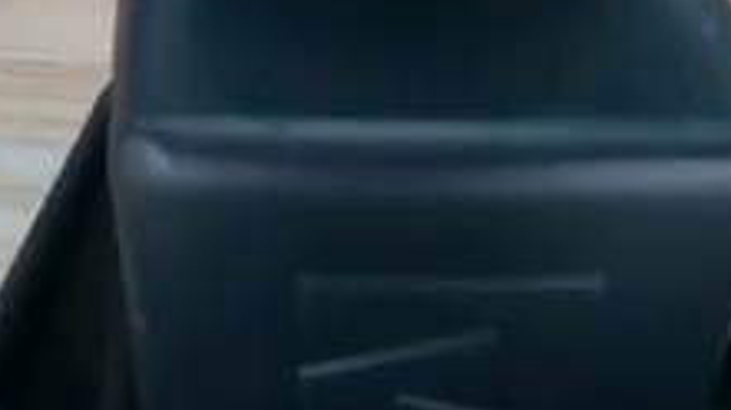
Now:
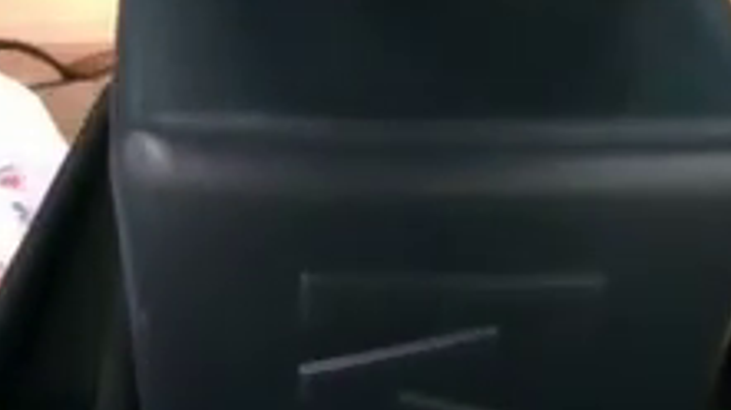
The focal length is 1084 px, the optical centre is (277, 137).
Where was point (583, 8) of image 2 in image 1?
on the gripper
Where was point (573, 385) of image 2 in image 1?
on the gripper
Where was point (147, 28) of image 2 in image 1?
on the gripper
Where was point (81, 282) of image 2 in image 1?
on the gripper
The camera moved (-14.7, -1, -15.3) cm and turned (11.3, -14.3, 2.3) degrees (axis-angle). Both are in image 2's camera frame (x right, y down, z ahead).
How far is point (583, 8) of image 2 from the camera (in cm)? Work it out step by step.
Match in image 1: it moves with the camera, so can't triangulate
Depth by eye ≈ 6.4 cm
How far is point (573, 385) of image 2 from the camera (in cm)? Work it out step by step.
Match in image 1: it moves with the camera, so can't triangulate
Depth by eye ≈ 6.5 cm
